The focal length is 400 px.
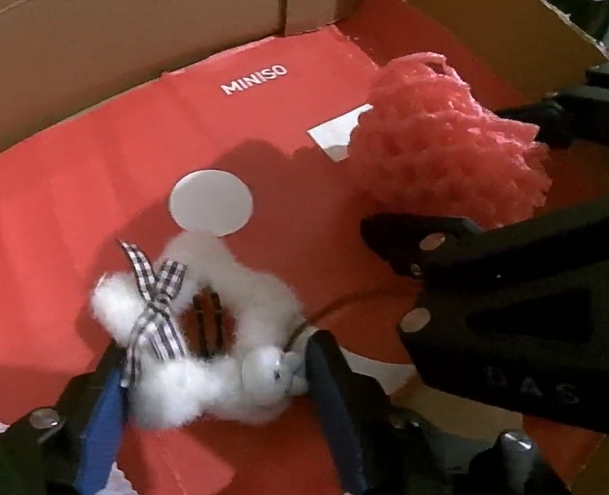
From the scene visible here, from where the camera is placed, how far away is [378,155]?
0.127 m

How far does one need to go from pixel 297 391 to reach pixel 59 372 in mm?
79

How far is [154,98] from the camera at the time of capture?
0.169m

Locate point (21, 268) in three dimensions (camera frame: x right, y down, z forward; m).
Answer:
(-0.106, 0.009, 0.125)

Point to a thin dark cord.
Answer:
(338, 305)

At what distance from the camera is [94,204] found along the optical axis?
142 mm

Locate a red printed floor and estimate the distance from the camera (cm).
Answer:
(67, 213), 13.8 cm

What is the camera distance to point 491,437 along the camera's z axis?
4.60 inches

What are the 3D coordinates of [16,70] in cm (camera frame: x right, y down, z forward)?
(-11.3, -7.3, 12.1)

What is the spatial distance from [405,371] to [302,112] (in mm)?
119

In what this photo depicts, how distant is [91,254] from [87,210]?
0.065 feet

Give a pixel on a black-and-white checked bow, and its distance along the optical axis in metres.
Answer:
(155, 311), 0.107 metres

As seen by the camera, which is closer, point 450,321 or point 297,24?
point 450,321

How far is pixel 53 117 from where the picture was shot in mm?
153

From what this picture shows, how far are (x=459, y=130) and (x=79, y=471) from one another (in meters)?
0.132

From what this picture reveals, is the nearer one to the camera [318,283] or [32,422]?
[32,422]

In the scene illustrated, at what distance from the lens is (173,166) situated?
0.155m

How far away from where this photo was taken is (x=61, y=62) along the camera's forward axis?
0.437ft

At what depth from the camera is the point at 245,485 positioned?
0.107m

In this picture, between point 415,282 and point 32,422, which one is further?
point 415,282
